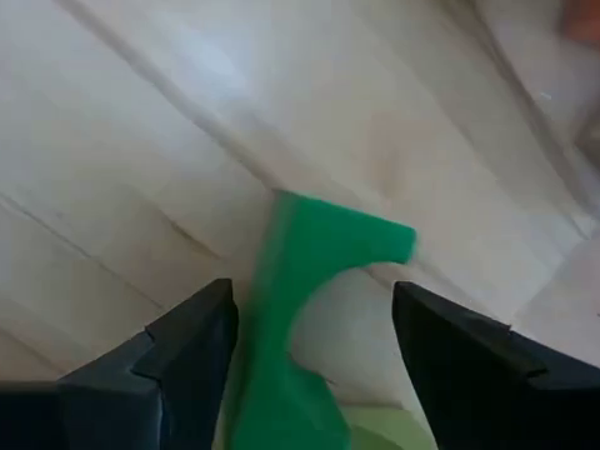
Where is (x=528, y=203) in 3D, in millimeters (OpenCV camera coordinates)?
(71, -7, 129)

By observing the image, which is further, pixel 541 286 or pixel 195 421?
pixel 541 286

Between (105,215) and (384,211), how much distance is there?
7.9cm

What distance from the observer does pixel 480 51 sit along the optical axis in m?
0.12

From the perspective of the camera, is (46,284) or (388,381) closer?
(46,284)

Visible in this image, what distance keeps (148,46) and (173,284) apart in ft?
0.21

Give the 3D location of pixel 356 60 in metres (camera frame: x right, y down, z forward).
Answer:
(0.016, -0.046, 0.115)

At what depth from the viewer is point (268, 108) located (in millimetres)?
112

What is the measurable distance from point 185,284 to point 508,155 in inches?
4.09

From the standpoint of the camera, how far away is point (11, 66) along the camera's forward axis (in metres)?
0.10

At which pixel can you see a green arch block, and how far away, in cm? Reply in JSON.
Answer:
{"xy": [279, 294], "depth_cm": 8.7}

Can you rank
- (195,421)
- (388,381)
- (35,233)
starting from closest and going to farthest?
1. (195,421)
2. (35,233)
3. (388,381)

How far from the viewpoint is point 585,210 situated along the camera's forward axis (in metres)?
0.13

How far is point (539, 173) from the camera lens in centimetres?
12.8

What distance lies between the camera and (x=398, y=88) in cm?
11.8

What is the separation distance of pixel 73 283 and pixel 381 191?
0.300 ft

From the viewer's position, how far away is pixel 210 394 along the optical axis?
0.277ft

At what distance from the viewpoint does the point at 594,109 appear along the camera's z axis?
0.413 feet
